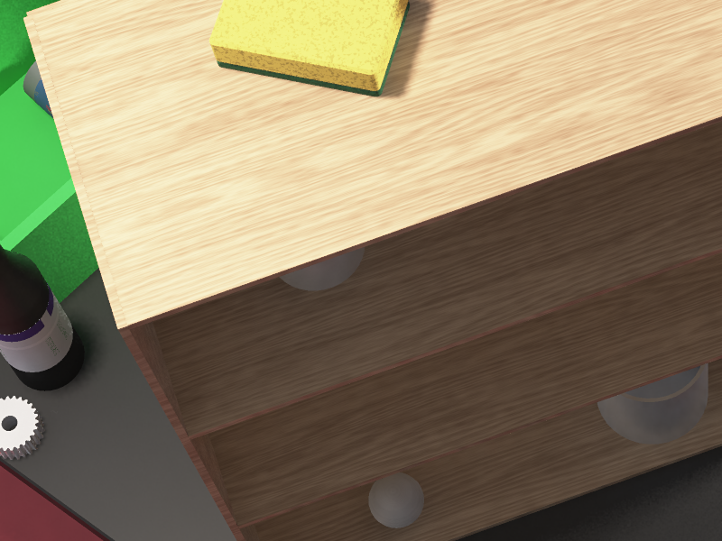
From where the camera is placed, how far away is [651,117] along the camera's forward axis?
1.334m

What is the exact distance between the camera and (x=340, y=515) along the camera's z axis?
5.956ft

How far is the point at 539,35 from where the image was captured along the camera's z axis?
1367 mm

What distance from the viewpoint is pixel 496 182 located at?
133.0 centimetres

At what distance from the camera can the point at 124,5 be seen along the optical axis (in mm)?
1415

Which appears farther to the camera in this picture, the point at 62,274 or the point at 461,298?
the point at 62,274

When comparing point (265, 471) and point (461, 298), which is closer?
point (461, 298)

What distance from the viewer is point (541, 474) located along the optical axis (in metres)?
1.807

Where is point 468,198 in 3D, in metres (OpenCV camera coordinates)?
(0.061, -0.041, 1.328)

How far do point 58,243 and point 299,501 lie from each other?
35.8 cm

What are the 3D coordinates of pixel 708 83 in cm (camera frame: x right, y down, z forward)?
(20.0, -10.8, 133.9)

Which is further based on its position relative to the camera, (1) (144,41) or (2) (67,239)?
(2) (67,239)

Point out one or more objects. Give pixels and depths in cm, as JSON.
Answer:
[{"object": "ball", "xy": [396, 500], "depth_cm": 177.0}]

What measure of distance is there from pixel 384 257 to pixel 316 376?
3.64 inches

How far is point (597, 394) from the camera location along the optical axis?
1.642 m

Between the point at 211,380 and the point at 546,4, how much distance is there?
0.329 m

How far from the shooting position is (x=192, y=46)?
139.6 cm

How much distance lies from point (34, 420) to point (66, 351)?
0.061 m
